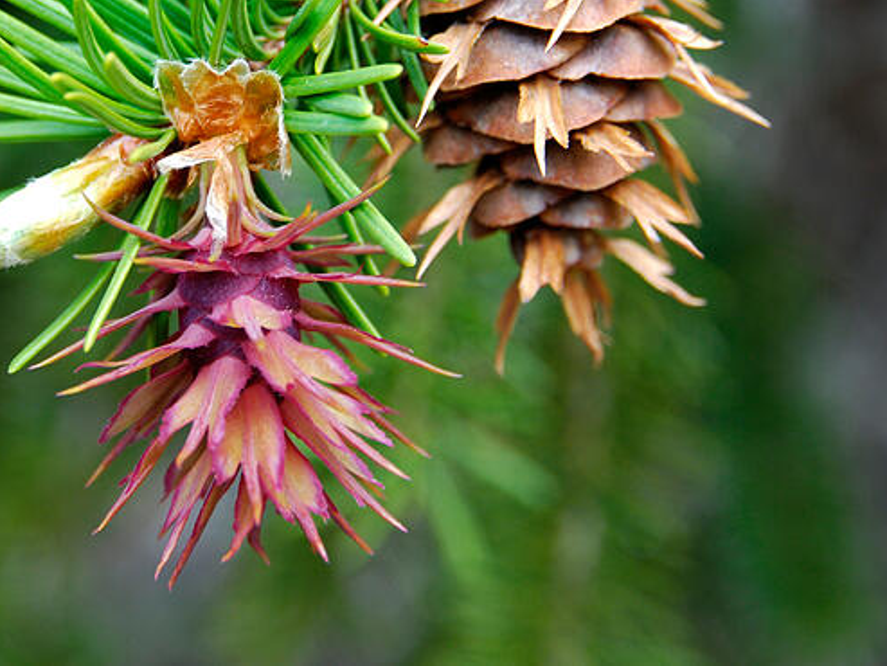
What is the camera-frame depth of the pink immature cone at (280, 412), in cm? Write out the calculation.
Edges: (90, 376), (455, 376)
Actual size across the line of sight ≈ 3.7 cm
Size in pixels = 455 - 90 = 365 px
Focal length ≈ 3210 px
Distance = focal length × actual size / size in pixels = 3210 × 3.7 / 365 = 32.5 cm
